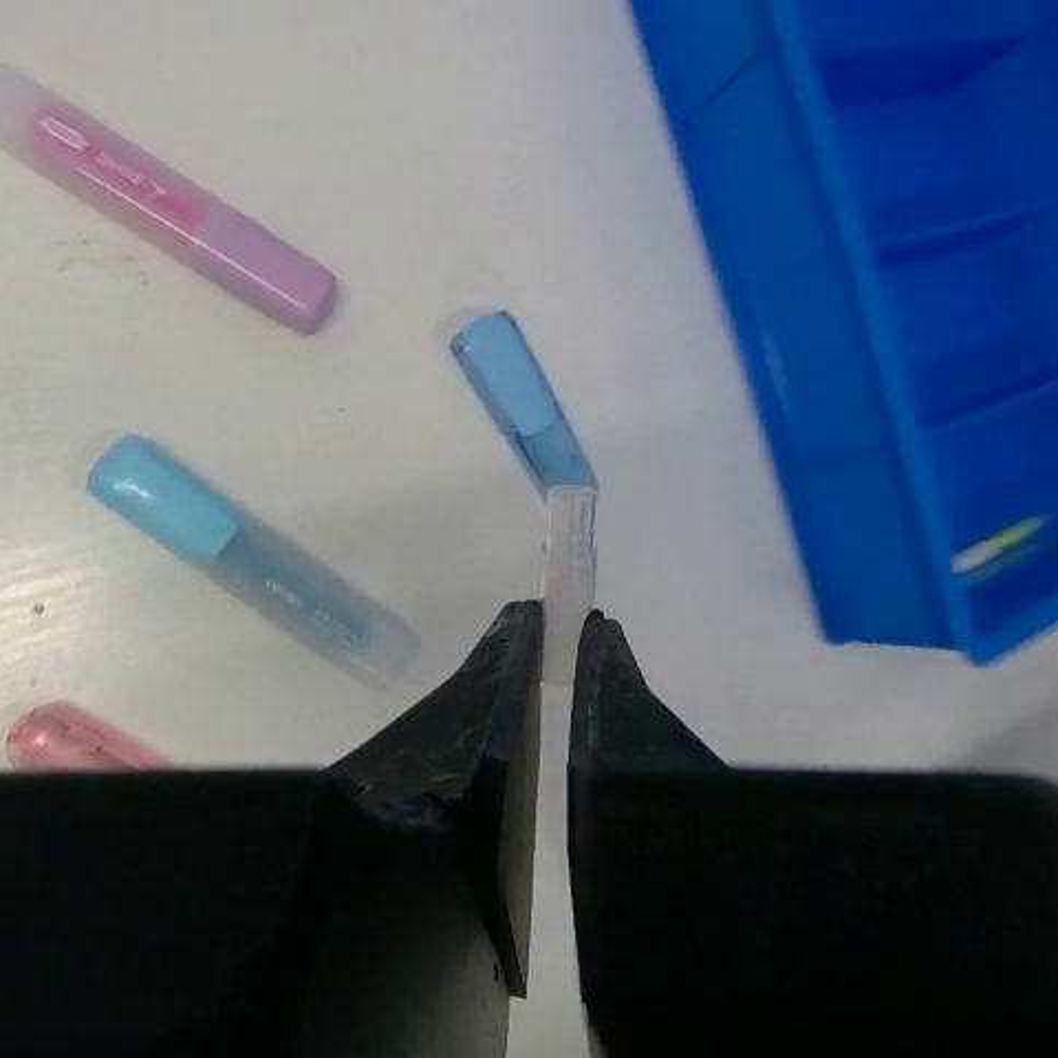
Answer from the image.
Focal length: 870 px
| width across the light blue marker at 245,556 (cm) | 2.5 |
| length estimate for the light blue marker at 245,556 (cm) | 12.1 |
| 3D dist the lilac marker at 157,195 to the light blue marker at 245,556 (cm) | 12.0 |
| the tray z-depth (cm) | 45.4 |
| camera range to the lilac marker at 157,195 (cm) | 27.7 |
